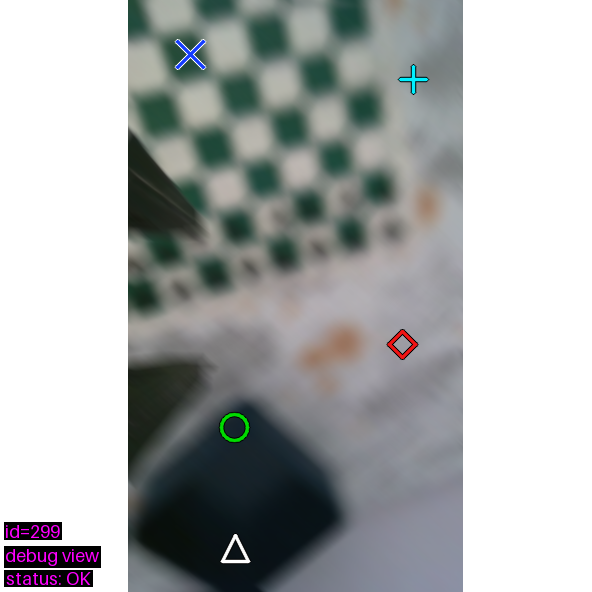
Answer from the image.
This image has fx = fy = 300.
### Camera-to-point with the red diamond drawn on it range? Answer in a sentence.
It's about 0.362 m away.

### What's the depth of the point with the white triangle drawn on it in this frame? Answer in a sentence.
I'd say 0.394 m.

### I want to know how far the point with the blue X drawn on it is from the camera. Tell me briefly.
0.255 m, roughly.

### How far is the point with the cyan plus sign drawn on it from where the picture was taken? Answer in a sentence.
It's about 0.288 m away.

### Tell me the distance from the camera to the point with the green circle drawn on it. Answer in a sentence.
The camera is 0.302 m from the point with the green circle drawn on it.

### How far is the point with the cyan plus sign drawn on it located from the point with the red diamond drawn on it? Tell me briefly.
Roughly 0.279 m.

